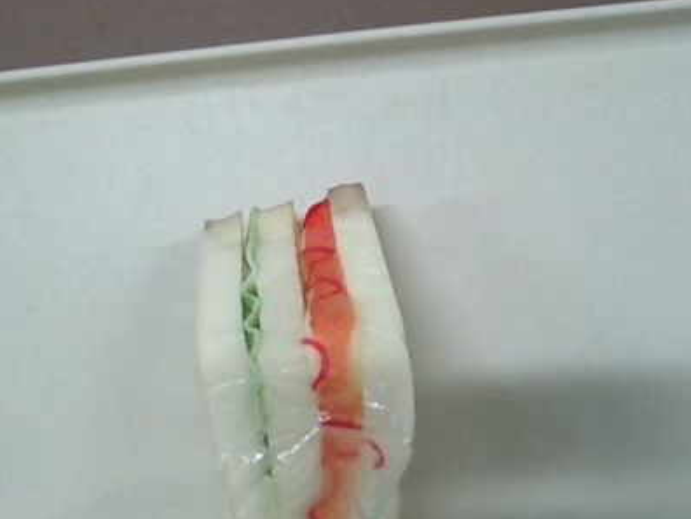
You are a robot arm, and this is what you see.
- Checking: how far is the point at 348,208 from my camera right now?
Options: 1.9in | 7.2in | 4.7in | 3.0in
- 7.2in
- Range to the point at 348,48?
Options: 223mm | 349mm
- 223mm
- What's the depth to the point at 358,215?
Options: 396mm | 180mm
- 180mm
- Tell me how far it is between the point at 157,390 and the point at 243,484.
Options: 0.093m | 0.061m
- 0.093m
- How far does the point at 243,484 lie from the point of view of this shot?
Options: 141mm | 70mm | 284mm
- 141mm
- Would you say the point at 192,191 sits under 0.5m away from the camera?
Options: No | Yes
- Yes
